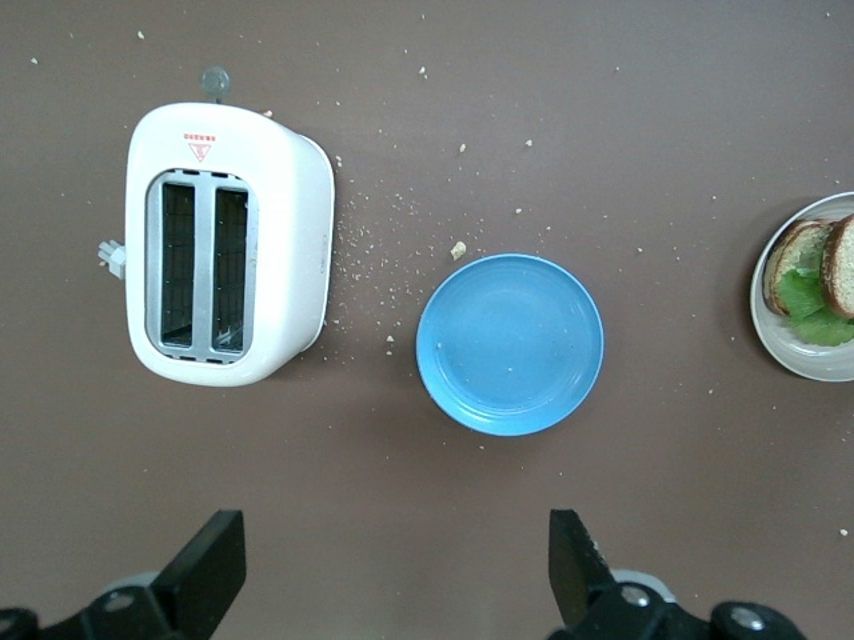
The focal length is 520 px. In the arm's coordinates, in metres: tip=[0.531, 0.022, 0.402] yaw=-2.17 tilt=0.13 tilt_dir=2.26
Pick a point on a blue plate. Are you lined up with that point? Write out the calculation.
Blue plate: at (511, 339)
Spot straight below the gripper: (434, 306)
Gap right in the image ≈ 0.082 m
Gap up in the image ≈ -0.038 m
Image right, in the arm's axes = (cos(yaw), sin(yaw)) = (cos(-2.17), sin(-2.17)) = (-0.564, -0.826)
Image up, in the arm's axes = (-sin(yaw), cos(yaw)) = (0.826, -0.564)
Move = gap right · image right + gap up · image up = 0.082 · (-0.564, -0.826) + (-0.038) · (0.826, -0.564) = (-0.078, -0.046) m
Goal = tip + move = (0.531, 0.022) + (-0.078, -0.046) = (0.453, -0.024) m
Distance to move = √((-0.078)² + (-0.046)²) = 0.091 m
Lined up (within 0.02 m)? 0.091 ≥ 0.02, so no
